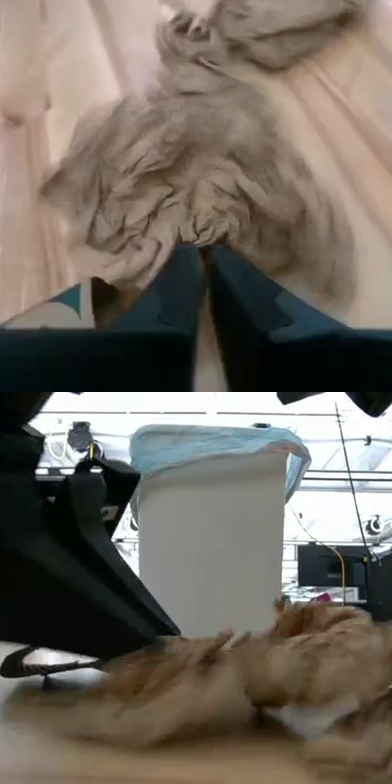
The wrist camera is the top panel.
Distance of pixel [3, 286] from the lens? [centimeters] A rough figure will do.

It's about 16cm away.

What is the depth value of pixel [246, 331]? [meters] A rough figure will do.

It's 0.07m away.

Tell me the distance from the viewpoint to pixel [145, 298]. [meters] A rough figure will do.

It's roughly 0.07m from the lens.

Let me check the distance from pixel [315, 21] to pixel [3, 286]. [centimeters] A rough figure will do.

Roughly 19cm in a straight line.

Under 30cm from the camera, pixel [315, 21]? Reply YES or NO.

YES

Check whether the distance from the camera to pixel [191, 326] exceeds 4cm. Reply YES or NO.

YES

